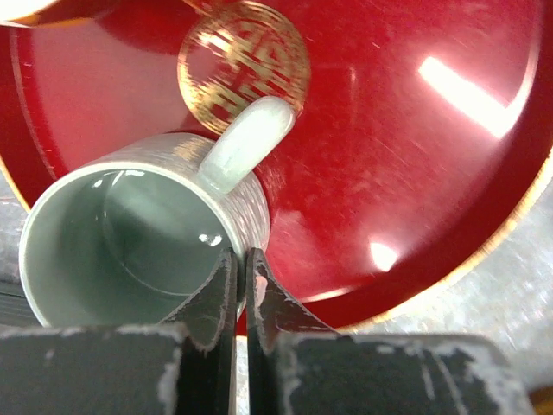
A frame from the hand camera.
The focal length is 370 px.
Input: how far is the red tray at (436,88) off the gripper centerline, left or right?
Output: Best guess: 9.6 centimeters to the right.
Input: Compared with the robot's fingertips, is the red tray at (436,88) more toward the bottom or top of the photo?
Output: The red tray at (436,88) is nearer the top of the photo than the robot's fingertips.
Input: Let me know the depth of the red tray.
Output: 18.4 centimeters or so.
